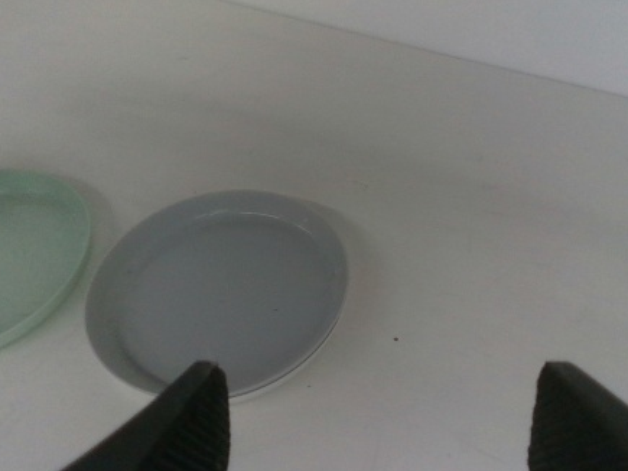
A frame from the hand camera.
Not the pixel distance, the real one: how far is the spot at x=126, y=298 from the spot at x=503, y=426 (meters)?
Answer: 0.278 m
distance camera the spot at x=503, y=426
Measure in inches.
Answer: 16.1 in
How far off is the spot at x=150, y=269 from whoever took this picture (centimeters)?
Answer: 50.3 cm
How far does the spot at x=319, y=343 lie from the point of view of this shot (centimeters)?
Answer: 44.0 cm
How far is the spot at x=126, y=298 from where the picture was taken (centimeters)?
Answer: 48.6 cm
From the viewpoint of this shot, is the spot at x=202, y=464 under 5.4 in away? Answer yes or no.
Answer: yes
